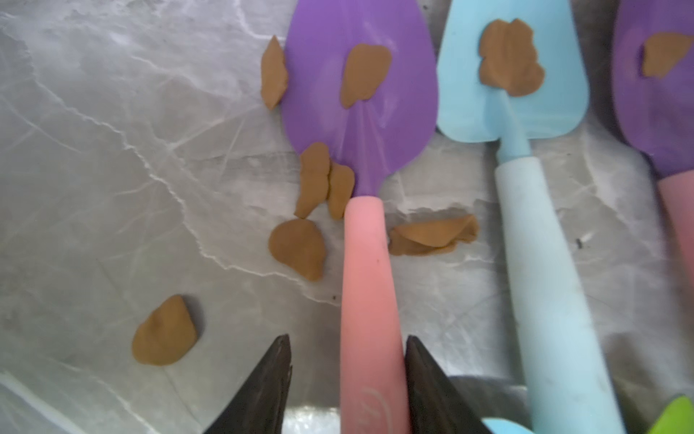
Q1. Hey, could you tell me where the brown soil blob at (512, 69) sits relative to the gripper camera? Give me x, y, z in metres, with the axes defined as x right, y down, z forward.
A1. [0.080, -0.065, 0.116]

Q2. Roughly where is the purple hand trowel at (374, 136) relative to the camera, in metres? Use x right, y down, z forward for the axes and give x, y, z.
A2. [0.014, -0.034, 0.114]

